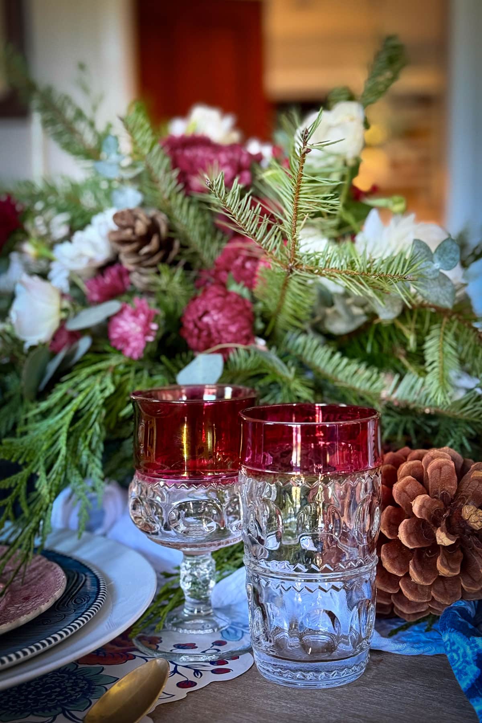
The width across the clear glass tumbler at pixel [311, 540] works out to 65 mm.
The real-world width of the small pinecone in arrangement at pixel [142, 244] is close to 54 mm.
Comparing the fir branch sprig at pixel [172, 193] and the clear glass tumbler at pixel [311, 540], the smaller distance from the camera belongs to the clear glass tumbler.
